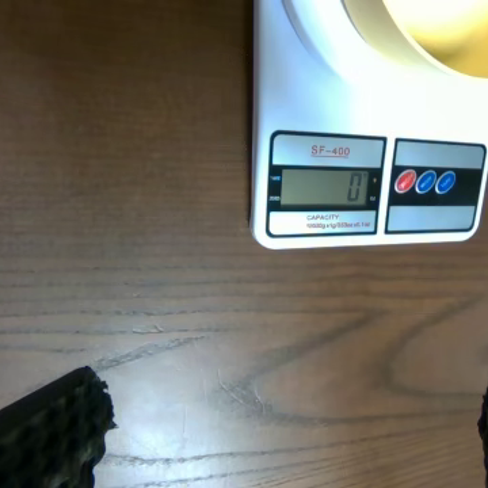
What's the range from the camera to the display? 23.5 cm
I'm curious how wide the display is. 1.8 cm
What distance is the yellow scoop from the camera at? 22.8 cm
